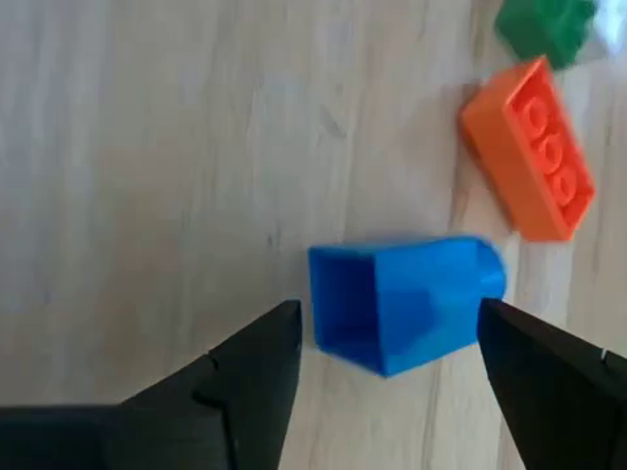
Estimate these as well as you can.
> What's the range from the camera to the point at column 371, row 440?
Options: 13.7 cm | 22.5 cm
13.7 cm
> Say the depth of the blue block at column 404, row 311.
Options: 23.8 cm | 7.1 cm | 15.9 cm | 10.6 cm
10.6 cm
> From the camera, how far is the point at column 144, row 330?
Options: 2.4 cm | 10.2 cm | 4.9 cm
10.2 cm
> Tell me the distance from the camera to the point at column 267, row 289.
Options: 11.7 cm | 24.2 cm | 5.7 cm
11.7 cm
> Depth of the point at column 280, row 39 from the viewer?
Options: 6.0 cm | 11.8 cm
11.8 cm
> Depth reading at the point at column 234, row 157?
Options: 38.6 cm | 20.8 cm | 71.6 cm | 11.2 cm
11.2 cm
> From where this photo was taken, how far away is the point at column 346, row 250?
Options: 6.2 cm | 11.3 cm
11.3 cm
> What's the range from the camera to the point at column 289, row 182?
Options: 6.3 cm | 22.9 cm | 43.6 cm | 12.0 cm
12.0 cm
